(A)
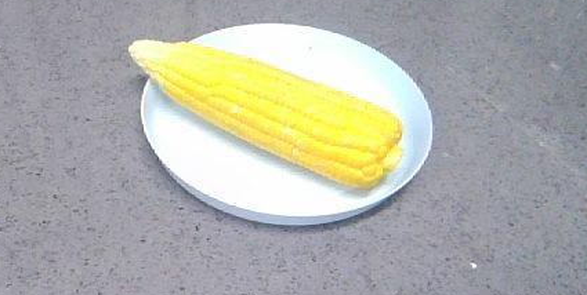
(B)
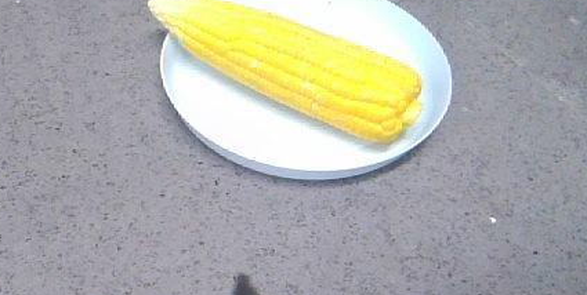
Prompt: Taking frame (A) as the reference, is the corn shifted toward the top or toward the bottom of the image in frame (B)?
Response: toward the top

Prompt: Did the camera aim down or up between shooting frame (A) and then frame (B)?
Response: down

